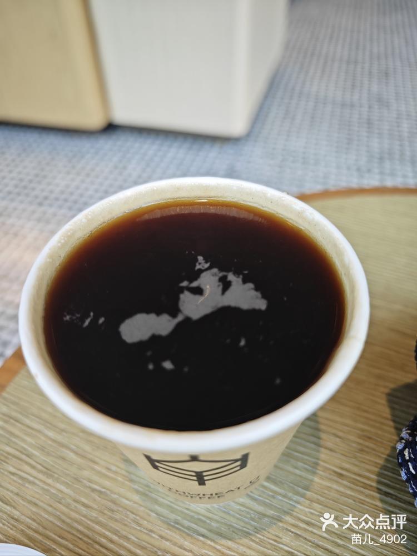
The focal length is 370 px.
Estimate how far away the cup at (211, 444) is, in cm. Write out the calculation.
Endpoints: (72, 218), (322, 406)
Physical size ≈ 11.2 cm
Apparent size = sqrt((322 - 72)^2 + (406 - 218)^2) = 313 px
Distance = focal length * physical size / apparent size = 370 * 11.2 / 313 = 13.2 cm
